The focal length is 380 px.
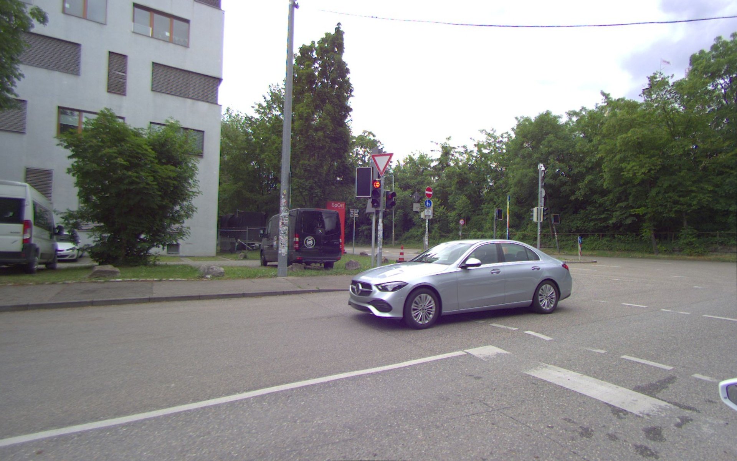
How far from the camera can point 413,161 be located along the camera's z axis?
58.3 meters

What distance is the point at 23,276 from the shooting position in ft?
31.2

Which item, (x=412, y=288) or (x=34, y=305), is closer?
(x=412, y=288)

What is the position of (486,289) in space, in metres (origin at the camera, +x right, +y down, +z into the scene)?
(2.06, 0.96, 6.78)

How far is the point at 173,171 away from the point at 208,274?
4642mm

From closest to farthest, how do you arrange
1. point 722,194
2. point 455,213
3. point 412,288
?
point 412,288, point 722,194, point 455,213

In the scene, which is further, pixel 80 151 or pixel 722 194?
pixel 722 194

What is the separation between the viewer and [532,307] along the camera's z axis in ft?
25.0

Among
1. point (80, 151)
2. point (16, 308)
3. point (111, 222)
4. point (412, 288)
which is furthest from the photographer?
point (111, 222)

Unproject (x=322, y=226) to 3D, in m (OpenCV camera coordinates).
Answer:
(-1.88, -0.24, 14.42)

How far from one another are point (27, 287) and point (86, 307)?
7.65 feet

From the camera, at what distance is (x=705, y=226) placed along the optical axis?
27.2m

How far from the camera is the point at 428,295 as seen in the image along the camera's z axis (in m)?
6.26

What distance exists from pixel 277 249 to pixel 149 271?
12.4ft

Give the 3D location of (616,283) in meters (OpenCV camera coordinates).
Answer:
(7.56, 1.49, 11.66)

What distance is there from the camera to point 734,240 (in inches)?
980

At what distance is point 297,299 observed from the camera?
29.1 ft

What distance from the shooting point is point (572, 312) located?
290 inches

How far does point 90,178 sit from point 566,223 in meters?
35.1

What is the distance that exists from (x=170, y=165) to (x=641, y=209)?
3311cm

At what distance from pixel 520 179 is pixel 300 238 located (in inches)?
1094

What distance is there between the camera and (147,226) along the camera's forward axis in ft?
46.9

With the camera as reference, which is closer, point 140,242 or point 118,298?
point 118,298
